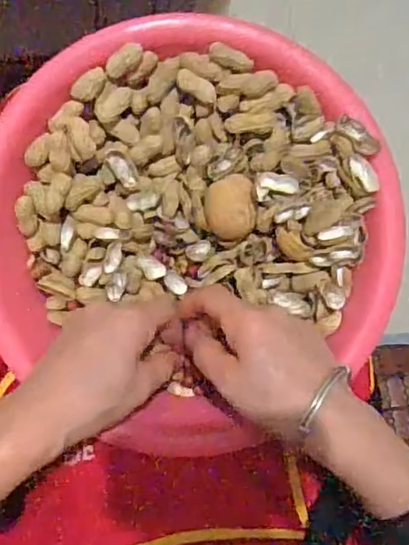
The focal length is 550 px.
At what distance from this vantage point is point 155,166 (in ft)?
1.232

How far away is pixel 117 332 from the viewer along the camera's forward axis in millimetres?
320

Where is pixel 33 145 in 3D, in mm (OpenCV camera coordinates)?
(-109, -81, 350)

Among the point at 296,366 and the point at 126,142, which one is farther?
the point at 126,142

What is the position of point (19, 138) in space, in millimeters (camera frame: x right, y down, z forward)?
(-117, -85, 348)

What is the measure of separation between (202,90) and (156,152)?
4.7 centimetres

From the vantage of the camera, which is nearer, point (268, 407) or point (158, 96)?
point (268, 407)

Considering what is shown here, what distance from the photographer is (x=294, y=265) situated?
374mm

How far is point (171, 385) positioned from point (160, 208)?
123 mm

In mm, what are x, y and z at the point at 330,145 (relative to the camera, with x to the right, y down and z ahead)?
(79, -80, 355)

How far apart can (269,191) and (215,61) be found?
0.288ft

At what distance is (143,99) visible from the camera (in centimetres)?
35.6

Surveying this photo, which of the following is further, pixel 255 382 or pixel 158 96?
pixel 158 96

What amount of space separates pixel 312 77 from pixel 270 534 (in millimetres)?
281

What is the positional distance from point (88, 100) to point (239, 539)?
0.923 ft

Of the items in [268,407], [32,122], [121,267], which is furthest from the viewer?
[121,267]

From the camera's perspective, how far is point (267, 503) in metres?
0.332

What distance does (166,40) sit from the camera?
0.352m

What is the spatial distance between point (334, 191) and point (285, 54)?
0.092 metres

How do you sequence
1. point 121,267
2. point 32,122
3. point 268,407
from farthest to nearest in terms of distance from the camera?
point 121,267
point 32,122
point 268,407

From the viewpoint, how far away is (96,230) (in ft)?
1.232

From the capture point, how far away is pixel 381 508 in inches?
11.45

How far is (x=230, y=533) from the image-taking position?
31.2 cm
